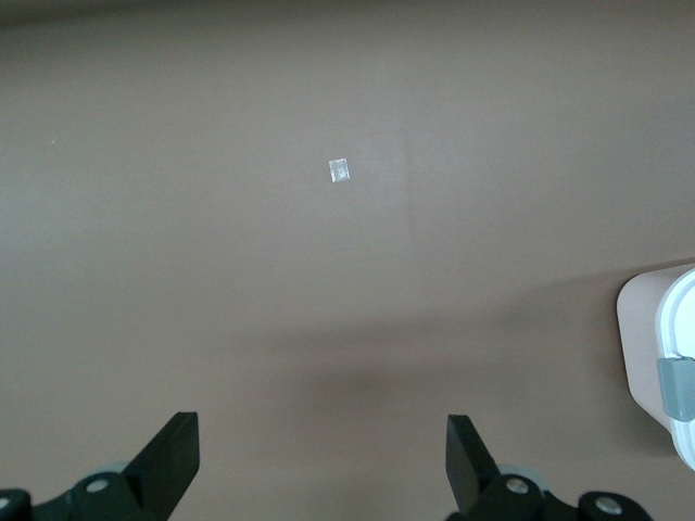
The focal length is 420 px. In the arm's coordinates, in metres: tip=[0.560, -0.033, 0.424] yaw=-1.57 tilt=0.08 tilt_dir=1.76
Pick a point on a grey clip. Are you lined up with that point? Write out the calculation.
Grey clip: pixel (677, 371)
Where the gripper would land: (368, 278)
Error right in the picture ≈ 0.317 m
Error up in the picture ≈ -0.079 m
Picture right, in the arm's axes = (cos(yaw), sin(yaw)) = (cos(-1.57), sin(-1.57)) = (0.001, -1.000)
Picture up, in the arm's axes = (-sin(yaw), cos(yaw)) = (1.000, 0.001)
Move = error right × picture right + error up × picture up = 0.317 × (0.001, -1.000) + (-0.079) × (1.000, 0.001) = (-0.079, -0.317) m
Goal = tip + move = (0.560, -0.033) + (-0.079, -0.317) = (0.481, -0.350) m
Distance to move = √((-0.079)² + (-0.317)²) = 0.327 m
Lined up (within 0.02 m)? 0.327 ≥ 0.02, so no
